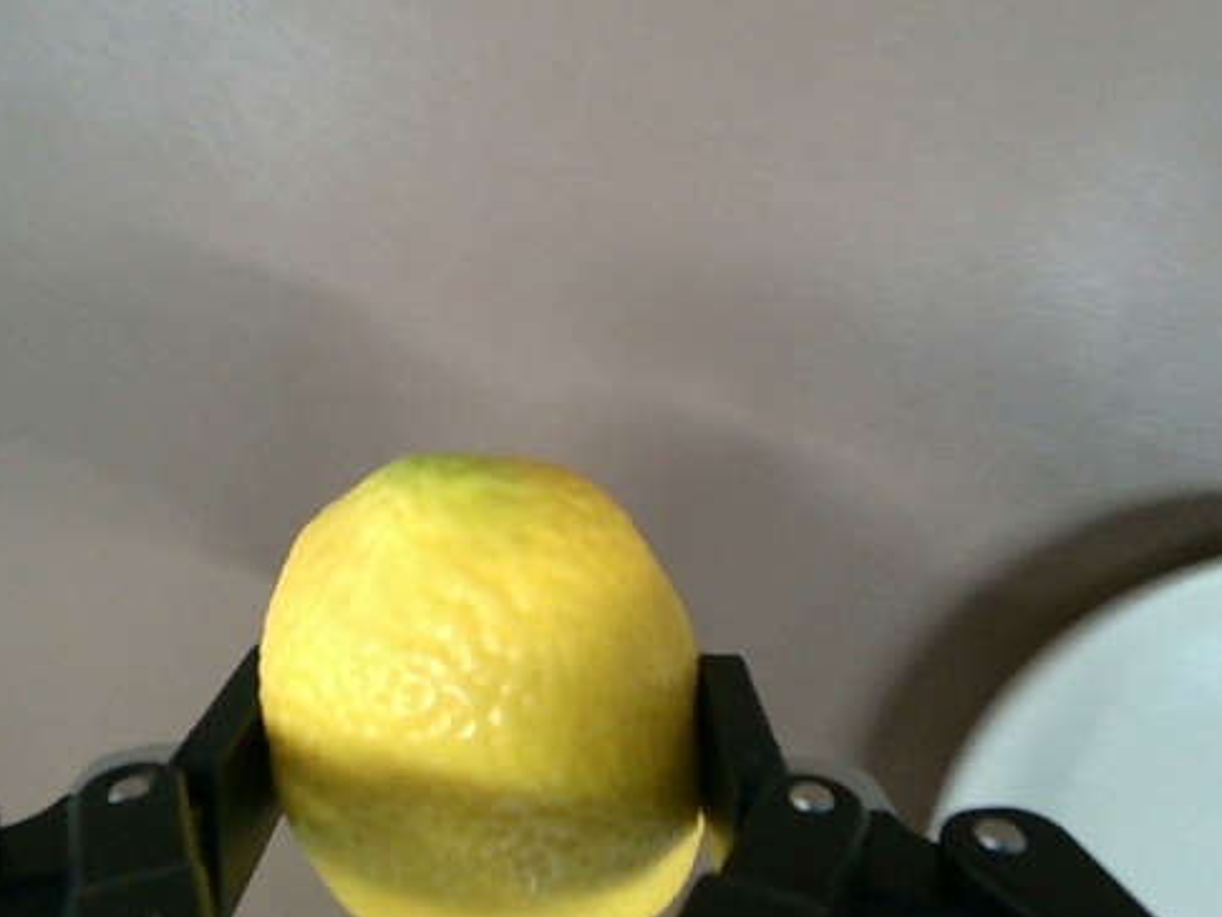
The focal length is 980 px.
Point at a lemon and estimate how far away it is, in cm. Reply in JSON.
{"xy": [482, 651], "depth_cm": 12.0}
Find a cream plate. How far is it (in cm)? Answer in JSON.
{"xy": [1182, 731], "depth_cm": 25.5}
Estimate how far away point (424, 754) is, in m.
0.117
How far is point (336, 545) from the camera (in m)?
0.134
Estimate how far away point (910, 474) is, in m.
0.255
